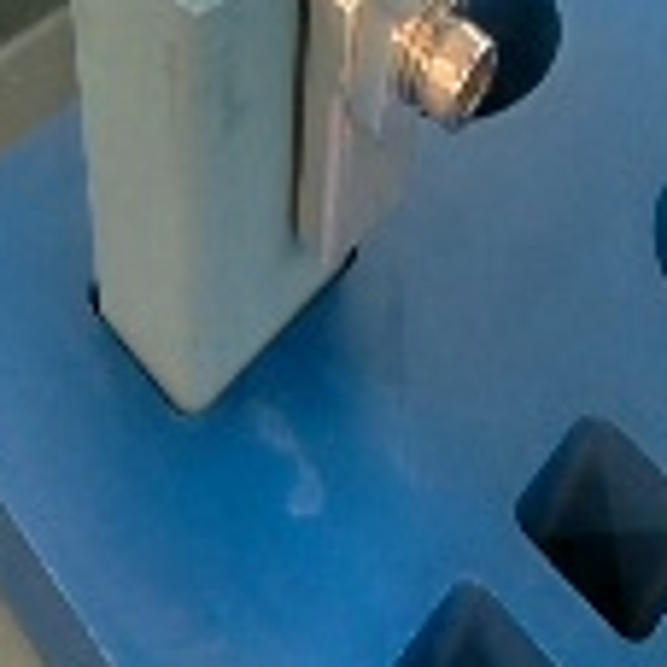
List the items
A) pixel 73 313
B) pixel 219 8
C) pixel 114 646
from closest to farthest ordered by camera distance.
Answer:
pixel 219 8
pixel 114 646
pixel 73 313

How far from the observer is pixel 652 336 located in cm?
16.4

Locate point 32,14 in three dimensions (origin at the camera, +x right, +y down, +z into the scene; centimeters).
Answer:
(-8.8, -7.0, 25.6)

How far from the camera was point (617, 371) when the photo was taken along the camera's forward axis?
0.16 m

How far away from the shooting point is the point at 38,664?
0.17 m

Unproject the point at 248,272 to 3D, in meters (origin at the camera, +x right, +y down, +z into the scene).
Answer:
(-0.013, -0.007, 0.134)

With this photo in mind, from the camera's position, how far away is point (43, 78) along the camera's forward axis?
24.9 cm

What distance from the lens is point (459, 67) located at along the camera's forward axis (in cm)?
11.3

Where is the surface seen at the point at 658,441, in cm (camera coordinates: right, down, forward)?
(5.2, 1.3, 15.4)

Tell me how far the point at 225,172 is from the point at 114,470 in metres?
0.04

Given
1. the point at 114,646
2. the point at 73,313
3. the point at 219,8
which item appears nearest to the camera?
the point at 219,8

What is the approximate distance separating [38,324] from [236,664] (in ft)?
0.18

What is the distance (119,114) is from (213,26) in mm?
22

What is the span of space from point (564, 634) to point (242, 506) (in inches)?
1.91

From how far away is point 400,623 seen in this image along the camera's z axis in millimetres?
134

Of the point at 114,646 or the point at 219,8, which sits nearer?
the point at 219,8

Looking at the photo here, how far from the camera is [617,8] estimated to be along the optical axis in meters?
0.21

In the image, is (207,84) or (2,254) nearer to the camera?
(207,84)

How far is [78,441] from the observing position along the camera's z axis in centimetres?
14.1

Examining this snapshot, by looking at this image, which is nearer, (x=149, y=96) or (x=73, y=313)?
(x=149, y=96)

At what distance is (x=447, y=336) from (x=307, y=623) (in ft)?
0.15

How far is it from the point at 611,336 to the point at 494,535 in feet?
0.13

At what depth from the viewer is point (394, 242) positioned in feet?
0.55
